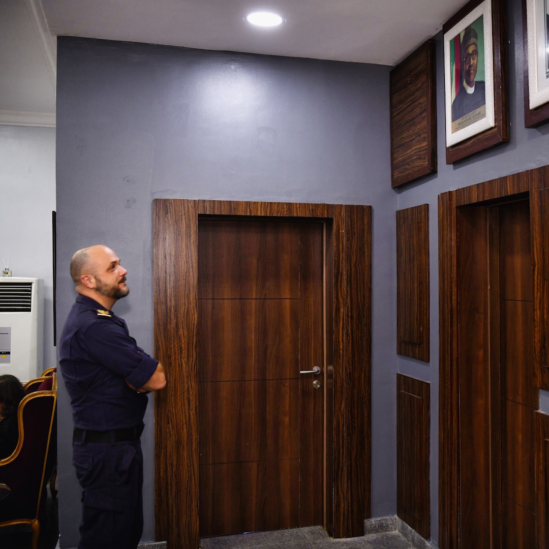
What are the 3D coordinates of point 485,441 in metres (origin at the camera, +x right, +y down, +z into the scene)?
(1.08, 0.86, 2.51)

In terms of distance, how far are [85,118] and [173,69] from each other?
57 centimetres

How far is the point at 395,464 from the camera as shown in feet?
10.1

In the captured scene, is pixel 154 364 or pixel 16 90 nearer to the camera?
pixel 154 364

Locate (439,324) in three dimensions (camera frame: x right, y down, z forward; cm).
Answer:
(88, 26, 261)

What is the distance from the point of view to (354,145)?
10.0 ft

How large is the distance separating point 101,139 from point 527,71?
2137 millimetres

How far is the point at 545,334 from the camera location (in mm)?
1965

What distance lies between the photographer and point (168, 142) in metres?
2.80

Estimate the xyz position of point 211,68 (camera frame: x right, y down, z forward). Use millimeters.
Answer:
(-370, -1203, 2867)

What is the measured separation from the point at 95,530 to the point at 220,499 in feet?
3.25

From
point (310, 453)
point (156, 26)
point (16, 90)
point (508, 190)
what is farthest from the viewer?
point (16, 90)

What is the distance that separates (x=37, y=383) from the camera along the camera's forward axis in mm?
3582

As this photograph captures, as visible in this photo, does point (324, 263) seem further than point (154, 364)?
Yes

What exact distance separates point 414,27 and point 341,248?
1259 millimetres

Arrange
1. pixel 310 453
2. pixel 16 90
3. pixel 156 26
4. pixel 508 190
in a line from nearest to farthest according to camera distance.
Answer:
pixel 508 190 → pixel 156 26 → pixel 310 453 → pixel 16 90

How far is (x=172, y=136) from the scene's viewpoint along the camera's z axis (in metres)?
2.81

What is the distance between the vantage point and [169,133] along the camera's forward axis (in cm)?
280

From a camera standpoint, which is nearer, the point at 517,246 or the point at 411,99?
the point at 517,246

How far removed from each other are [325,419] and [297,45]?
7.39 feet

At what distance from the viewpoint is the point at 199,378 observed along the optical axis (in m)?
2.99

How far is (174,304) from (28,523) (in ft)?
4.97

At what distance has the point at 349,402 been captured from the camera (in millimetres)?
2959
